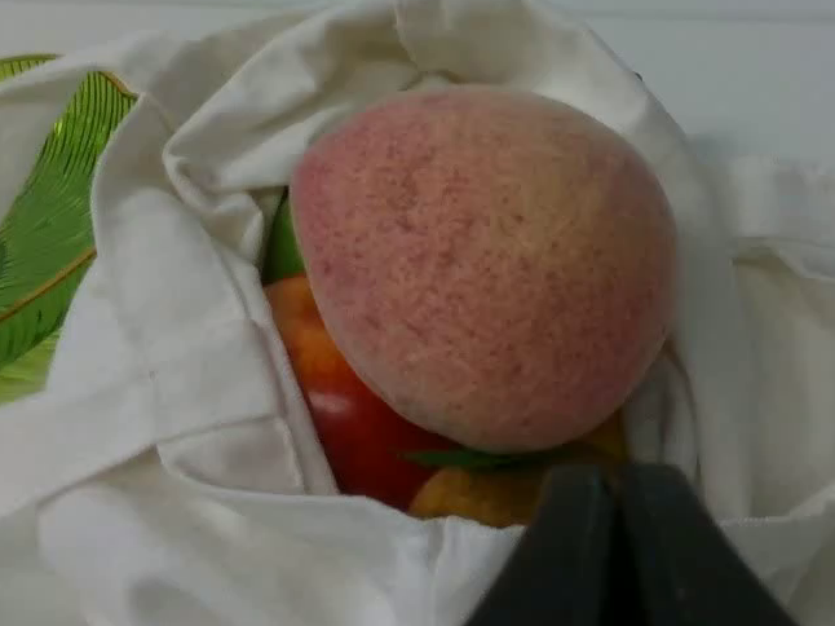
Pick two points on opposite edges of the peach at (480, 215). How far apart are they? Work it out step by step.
Actual span ≈ 7.8 cm
Edges: (446, 88), (544, 448)
Apparent span = √((544 - 446)² + (448 - 88)²) = 373 px
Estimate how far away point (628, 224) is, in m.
0.235
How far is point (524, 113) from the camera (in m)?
0.242
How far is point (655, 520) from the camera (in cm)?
10.1
